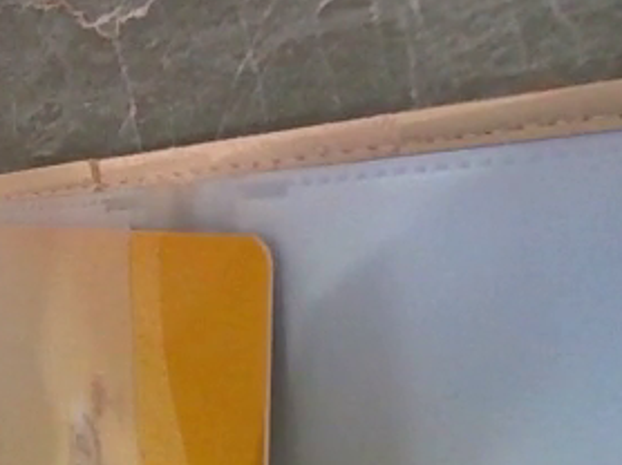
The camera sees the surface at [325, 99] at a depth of 9.8 cm.
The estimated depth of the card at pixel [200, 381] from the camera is 10.1 cm.
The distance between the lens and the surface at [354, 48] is 9.6 cm.
